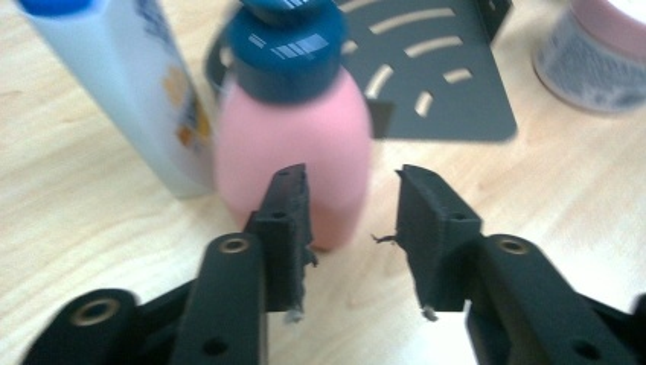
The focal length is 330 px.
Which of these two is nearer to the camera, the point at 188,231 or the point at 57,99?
the point at 188,231

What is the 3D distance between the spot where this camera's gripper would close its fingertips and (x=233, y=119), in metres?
0.055

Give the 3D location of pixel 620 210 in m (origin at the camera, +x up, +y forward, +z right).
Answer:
(-0.019, 0.215, 0.196)

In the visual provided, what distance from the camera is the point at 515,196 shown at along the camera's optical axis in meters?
0.218

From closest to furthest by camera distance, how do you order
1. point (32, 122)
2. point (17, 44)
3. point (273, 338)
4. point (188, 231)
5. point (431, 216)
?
point (431, 216), point (273, 338), point (188, 231), point (32, 122), point (17, 44)

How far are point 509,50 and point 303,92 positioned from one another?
0.260m

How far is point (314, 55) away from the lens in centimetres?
9.8

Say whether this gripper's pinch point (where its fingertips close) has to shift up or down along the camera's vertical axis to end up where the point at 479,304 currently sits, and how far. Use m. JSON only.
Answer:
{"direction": "down", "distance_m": 0.021}

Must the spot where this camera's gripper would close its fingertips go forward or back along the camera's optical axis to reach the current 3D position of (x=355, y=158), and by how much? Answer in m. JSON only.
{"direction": "forward", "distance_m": 0.024}

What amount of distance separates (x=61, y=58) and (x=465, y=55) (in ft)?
0.912

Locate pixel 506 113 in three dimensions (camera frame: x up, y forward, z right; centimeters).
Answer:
(5.3, 25.0, 14.1)

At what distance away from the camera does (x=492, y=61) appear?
27.6 centimetres

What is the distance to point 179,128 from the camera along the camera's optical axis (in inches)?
6.01

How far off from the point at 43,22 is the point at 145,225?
5.22 inches

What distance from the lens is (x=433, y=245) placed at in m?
0.079

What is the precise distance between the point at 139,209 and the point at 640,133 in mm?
361

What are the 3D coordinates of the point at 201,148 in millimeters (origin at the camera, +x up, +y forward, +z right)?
(18, 179, -65)

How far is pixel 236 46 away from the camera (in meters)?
0.088

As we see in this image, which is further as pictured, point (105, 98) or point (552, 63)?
point (552, 63)

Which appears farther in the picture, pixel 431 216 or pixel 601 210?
pixel 601 210

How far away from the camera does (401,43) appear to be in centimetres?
28.4

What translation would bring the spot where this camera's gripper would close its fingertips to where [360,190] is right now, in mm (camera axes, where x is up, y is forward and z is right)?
(3, 38, 7)

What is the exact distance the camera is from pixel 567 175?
0.227 meters

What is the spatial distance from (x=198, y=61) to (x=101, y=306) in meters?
0.254

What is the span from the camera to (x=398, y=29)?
0.961 ft

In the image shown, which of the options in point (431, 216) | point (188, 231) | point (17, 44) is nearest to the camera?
point (431, 216)

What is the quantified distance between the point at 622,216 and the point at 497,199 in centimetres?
8.0
